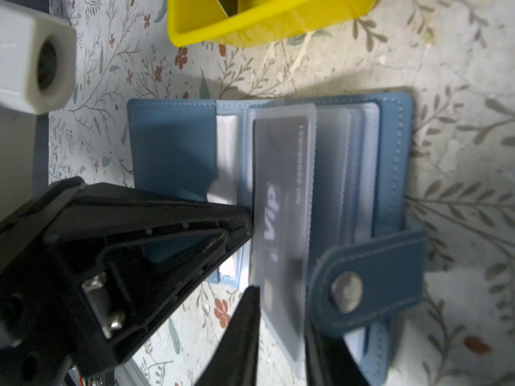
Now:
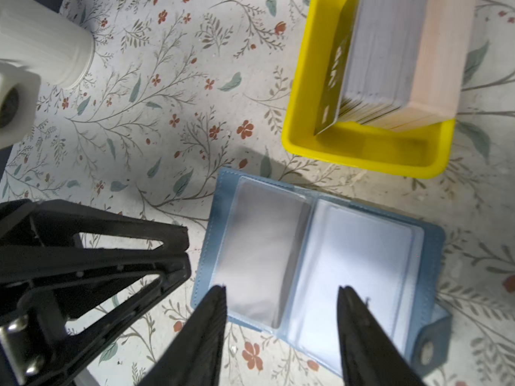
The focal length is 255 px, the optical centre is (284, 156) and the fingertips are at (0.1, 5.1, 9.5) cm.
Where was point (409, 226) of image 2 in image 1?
[356, 107]
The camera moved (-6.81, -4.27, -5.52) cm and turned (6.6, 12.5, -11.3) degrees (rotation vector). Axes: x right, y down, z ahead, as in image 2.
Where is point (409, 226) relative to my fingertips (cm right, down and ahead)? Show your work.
In image 1: (356, 107)
Lens distortion: small
With the camera's turn undone = (356, 107) rotated by (-6.6, -12.5, 11.3) degrees = (303, 147)
Shift in x = 303 - 409 = -106 px
Pixels from centre = 303 - 284 = 19 px
Depth = (focal length * move right - pixels from centre * move ahead) / shift = (255 * (-6.81) - 19 * (-5.52)) / (-106) = (-1736.55 - (-104.88)) / (-106) = -1631.67 / (-106) = 15.4 cm
Right of the camera: about 7.7 cm
Down from the camera: about 4.0 cm
Offset = (right, down, depth) - fingertips = (7.7, 4.0, 15.4) - (0.1, 5.1, 9.5) = (7.6, -1.1, 5.9) cm
If I closed now, would that point be between the fingertips? no
